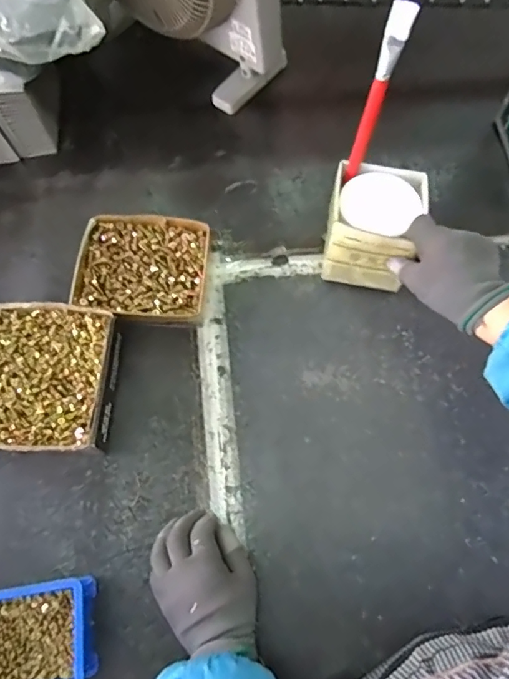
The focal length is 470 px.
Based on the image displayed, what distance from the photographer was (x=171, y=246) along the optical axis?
641 mm

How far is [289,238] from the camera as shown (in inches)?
26.48

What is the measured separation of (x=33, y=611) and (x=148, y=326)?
338 mm

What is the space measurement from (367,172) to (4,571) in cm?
62.3

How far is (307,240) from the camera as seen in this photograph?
2.205ft

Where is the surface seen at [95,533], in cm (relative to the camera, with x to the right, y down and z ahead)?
(-17.9, 21.9, 52.9)

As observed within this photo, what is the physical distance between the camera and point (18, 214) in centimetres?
69.6

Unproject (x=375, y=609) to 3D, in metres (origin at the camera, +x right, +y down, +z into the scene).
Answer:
(0.129, 0.289, 0.504)

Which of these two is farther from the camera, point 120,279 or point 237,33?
point 237,33

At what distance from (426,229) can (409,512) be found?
0.321 m

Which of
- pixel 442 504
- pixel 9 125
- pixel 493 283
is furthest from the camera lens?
pixel 9 125

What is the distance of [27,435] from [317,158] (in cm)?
56.3

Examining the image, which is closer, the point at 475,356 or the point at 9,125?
the point at 475,356

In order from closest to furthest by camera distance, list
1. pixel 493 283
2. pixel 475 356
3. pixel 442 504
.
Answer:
pixel 493 283 → pixel 442 504 → pixel 475 356

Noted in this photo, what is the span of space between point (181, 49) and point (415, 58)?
1.375ft

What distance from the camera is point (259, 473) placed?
21.80 inches

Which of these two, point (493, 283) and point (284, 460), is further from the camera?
point (284, 460)

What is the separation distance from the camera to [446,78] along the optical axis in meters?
0.839

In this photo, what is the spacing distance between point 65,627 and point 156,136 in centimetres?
67.5

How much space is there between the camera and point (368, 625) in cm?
49.9

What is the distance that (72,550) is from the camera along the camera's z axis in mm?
522

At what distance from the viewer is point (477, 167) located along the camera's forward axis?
2.258 feet

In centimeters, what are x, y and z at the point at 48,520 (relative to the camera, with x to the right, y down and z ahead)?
(-23.4, 20.6, 53.4)
